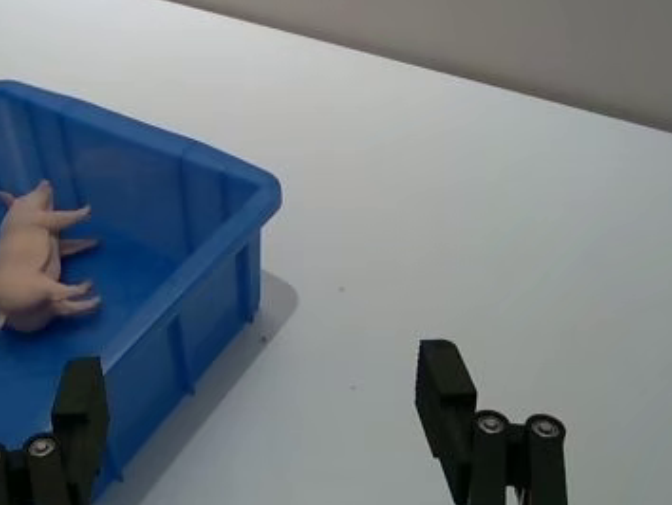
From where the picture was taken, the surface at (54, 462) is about 14.5 centimetres away.
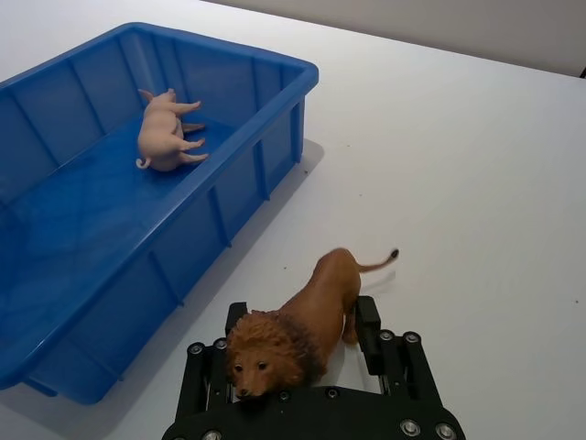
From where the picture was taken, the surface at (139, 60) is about 30.6 centimetres away.
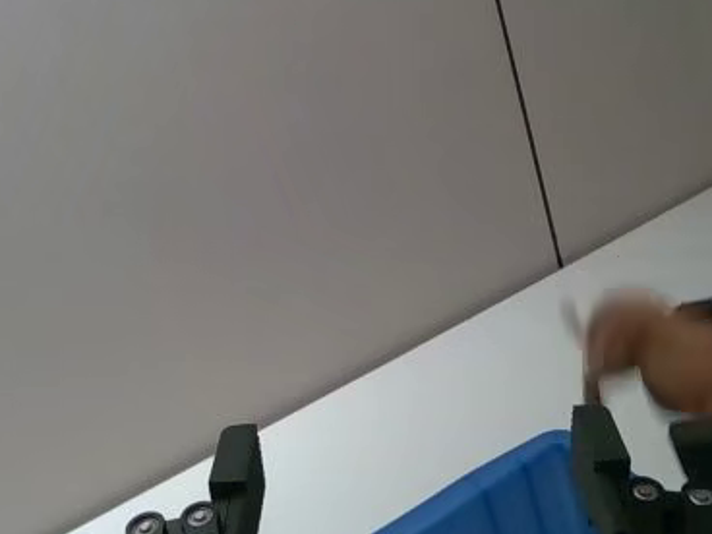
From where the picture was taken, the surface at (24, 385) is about 50.8 centimetres away.
